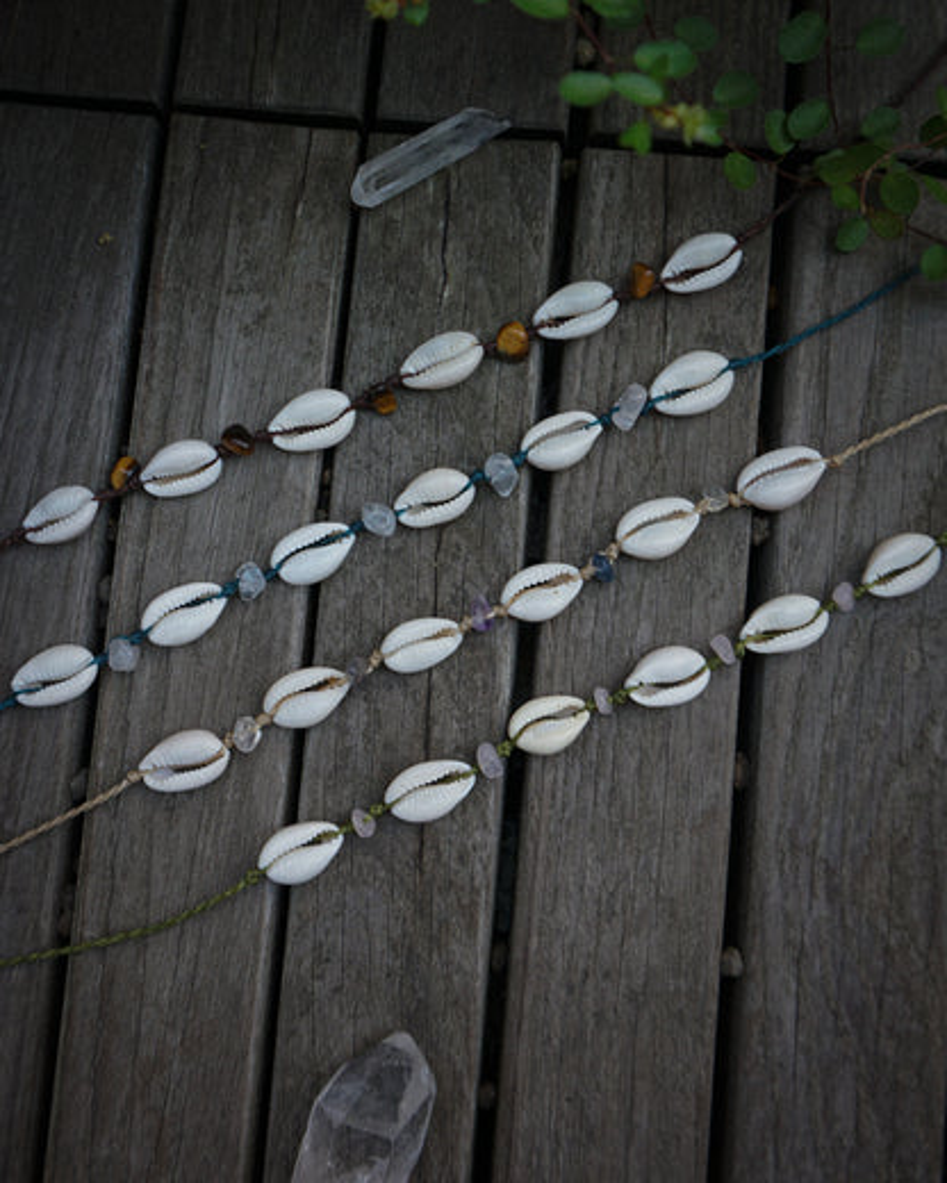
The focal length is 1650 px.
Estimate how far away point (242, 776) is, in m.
0.361
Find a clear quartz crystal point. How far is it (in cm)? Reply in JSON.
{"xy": [424, 155], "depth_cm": 37.5}
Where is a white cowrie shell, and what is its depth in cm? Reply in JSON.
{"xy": [429, 790], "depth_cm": 35.3}
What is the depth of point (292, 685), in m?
0.357
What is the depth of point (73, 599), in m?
0.369
